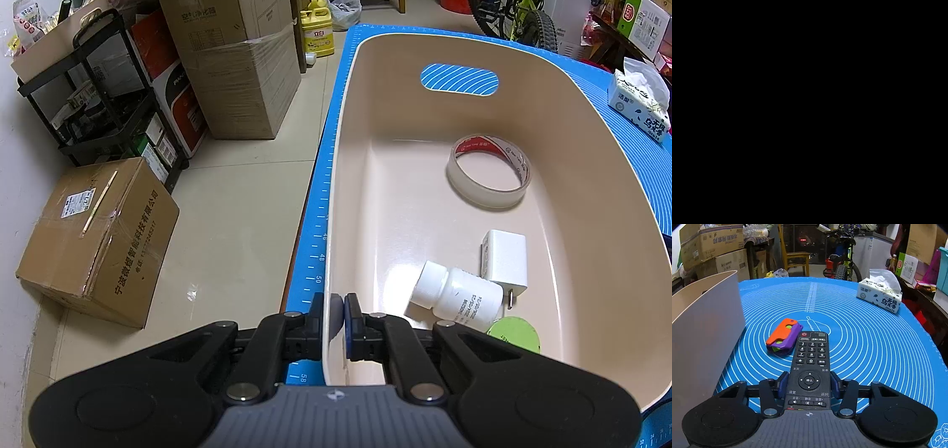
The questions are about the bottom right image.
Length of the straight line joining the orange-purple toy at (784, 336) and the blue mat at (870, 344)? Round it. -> about 6 inches
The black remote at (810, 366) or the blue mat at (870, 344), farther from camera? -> the blue mat
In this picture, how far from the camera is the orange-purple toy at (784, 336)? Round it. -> about 8 inches
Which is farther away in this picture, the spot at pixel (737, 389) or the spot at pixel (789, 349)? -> the spot at pixel (789, 349)
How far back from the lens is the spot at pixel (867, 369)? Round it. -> about 7 inches
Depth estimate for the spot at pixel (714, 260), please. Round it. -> about 20 inches
